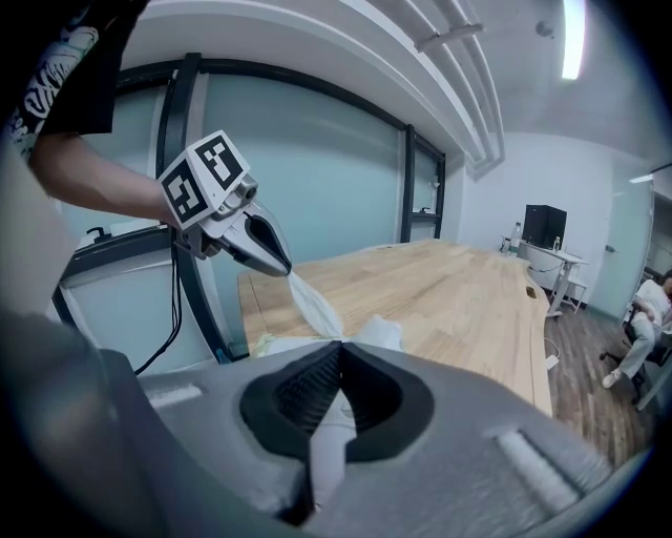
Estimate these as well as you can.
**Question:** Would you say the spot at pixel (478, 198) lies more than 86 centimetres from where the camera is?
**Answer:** Yes.

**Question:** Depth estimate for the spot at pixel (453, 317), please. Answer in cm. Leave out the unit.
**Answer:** 27.2

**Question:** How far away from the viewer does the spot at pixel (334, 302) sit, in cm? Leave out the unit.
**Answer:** 34.7

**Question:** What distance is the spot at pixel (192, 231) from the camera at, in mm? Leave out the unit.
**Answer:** 140

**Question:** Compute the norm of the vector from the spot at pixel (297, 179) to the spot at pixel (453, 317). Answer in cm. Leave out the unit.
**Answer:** 98.2

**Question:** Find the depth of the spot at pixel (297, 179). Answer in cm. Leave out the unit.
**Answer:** 86.3

